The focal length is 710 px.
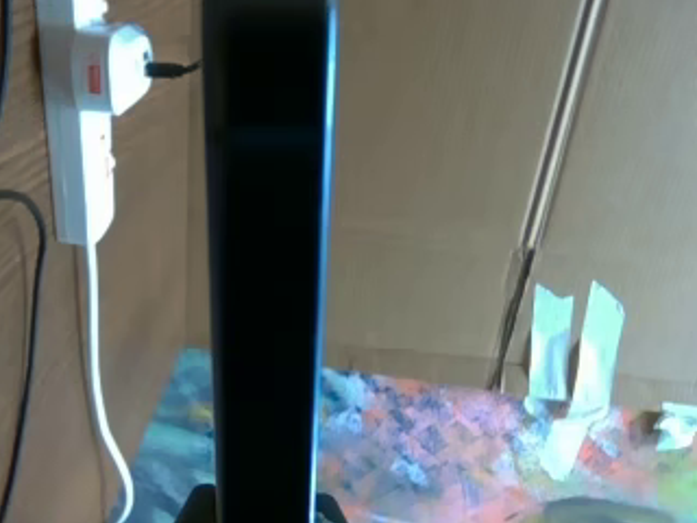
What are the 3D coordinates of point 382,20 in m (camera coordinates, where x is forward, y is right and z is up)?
(0.805, 0.035, 0.270)

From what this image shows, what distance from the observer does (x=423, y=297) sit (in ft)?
3.143

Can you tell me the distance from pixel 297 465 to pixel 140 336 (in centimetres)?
69.9

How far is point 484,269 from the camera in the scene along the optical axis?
0.935m

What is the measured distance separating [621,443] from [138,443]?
27.08 inches

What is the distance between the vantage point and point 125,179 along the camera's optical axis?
0.613 meters

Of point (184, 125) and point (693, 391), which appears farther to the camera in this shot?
point (693, 391)

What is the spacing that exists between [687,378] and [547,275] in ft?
0.821

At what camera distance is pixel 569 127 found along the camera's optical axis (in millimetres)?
851

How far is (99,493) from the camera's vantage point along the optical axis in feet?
2.096

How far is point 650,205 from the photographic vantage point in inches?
34.97

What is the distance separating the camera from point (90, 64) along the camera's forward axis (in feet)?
1.319

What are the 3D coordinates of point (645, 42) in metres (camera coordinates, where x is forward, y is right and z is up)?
(0.809, 0.321, 0.239)

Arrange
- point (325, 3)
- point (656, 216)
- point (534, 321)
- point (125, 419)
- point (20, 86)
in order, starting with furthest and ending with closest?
1. point (534, 321)
2. point (656, 216)
3. point (125, 419)
4. point (20, 86)
5. point (325, 3)

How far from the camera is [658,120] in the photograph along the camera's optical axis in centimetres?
84.4

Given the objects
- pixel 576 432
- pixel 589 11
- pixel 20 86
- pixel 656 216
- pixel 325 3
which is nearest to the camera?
pixel 325 3

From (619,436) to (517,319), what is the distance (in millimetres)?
252

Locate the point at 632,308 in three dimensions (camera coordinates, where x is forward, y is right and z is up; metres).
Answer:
(0.951, 0.363, -0.061)

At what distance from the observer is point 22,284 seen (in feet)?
1.399

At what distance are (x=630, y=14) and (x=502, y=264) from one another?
0.321m

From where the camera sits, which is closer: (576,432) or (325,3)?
(325,3)

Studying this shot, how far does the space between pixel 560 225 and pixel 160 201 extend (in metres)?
0.489
